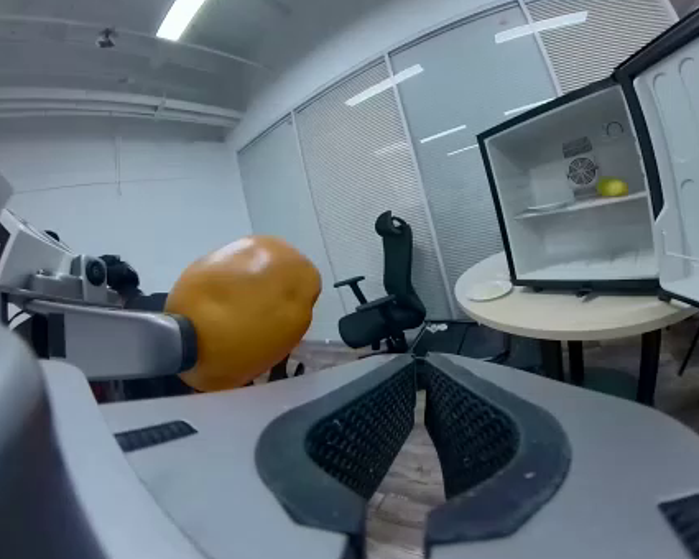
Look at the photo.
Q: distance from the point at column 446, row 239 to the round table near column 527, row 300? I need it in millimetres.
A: 1149 mm
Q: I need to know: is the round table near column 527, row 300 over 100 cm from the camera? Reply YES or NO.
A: NO
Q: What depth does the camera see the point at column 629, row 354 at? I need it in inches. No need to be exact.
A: 31 in
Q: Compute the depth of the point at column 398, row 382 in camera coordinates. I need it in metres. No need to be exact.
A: 0.10 m
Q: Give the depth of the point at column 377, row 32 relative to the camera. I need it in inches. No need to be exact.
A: 57 in
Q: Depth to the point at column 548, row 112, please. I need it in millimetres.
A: 349 mm
